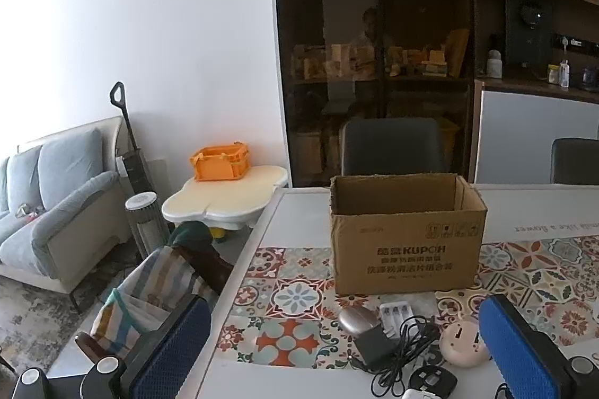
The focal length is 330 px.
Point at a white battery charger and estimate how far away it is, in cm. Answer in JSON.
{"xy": [395, 312], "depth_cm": 47.1}
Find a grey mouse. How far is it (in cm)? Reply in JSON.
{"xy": [359, 319], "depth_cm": 43.7}
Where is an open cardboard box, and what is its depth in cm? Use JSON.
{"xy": [406, 246], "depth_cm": 46.7}
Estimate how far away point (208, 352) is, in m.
0.412
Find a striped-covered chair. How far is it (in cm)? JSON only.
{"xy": [152, 294], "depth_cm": 47.3}
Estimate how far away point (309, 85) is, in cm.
137.7
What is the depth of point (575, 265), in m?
0.528
